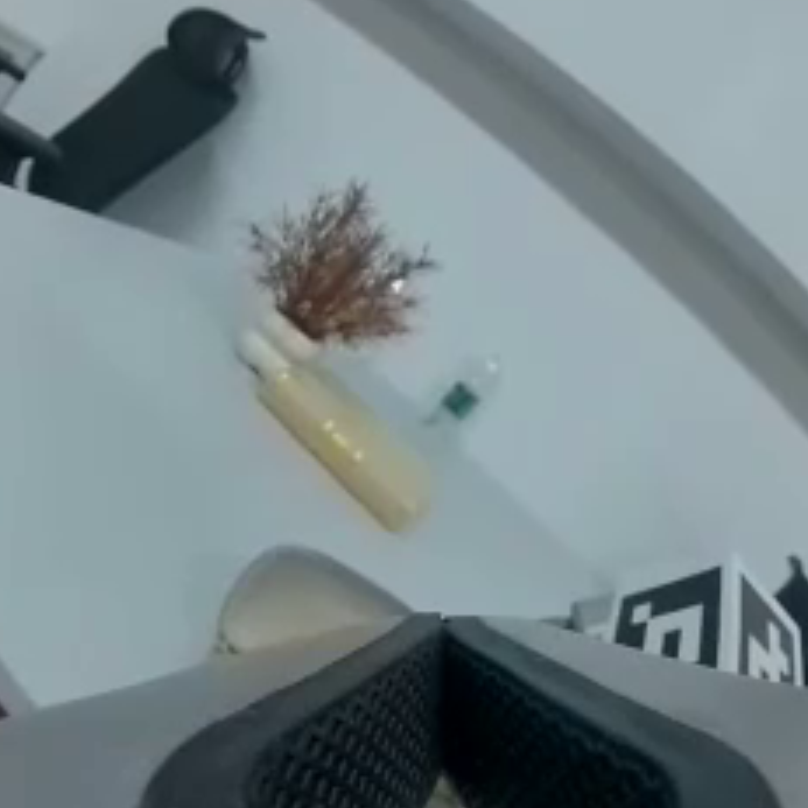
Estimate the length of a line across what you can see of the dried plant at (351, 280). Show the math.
True span ≈ 19.5 cm
Opposite edges: (315, 201), (379, 341)
Apparent span = √((379 − 315)² + (341 − 201)²) = 154 px
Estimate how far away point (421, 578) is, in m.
0.521
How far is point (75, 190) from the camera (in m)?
1.061
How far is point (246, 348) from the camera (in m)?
0.636
